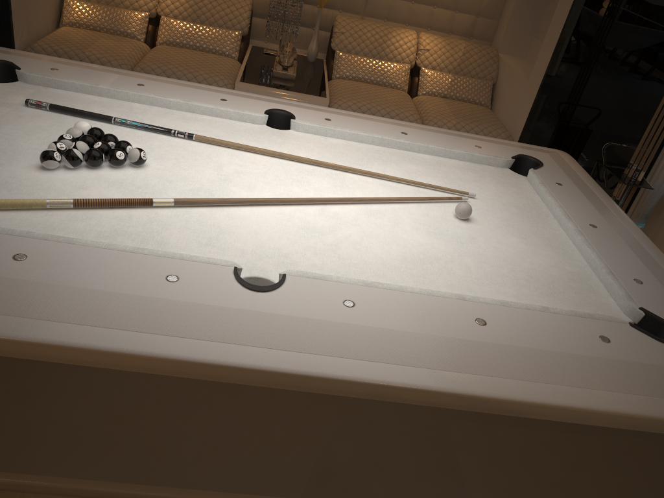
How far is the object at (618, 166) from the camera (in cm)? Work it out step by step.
Opposite edges: (605, 187), (652, 187)
Real size ≈ 29.5 cm
Size in pixels = 652 − 605 = 47 px
Focal length ≈ 580 px
Depth = focal length × real size / size in pixels = 580 × 29.5 / 47 = 364.0 cm
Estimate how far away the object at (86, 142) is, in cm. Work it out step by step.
Opposite edges: (39, 157), (146, 153)
Real size ≈ 33.3 cm
Size in pixels = √((146 − 39)² + (157 − 153)²) = 107 px
Depth = focal length × real size / size in pixels = 580 × 33.3 / 107 = 180.5 cm
